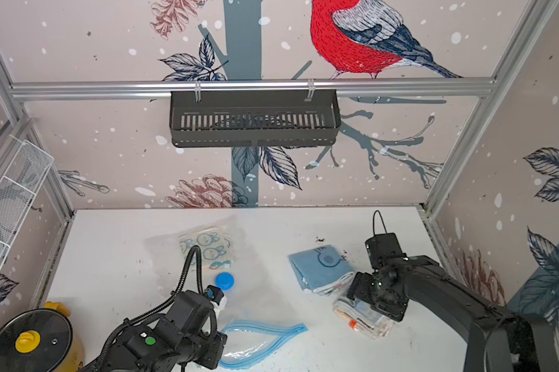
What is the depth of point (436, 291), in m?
0.59
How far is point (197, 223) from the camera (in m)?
1.20
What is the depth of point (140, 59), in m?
0.91
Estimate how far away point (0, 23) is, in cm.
84.6
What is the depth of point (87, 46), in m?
0.88
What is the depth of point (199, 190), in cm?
122.7
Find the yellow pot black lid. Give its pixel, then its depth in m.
(30, 343), 0.791 m
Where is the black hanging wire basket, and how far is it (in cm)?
(198, 118), 95.4 cm
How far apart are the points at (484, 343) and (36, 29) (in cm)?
103.4
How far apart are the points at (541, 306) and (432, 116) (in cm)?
53.7
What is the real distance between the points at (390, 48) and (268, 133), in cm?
35.3
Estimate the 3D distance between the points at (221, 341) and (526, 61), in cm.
93.1
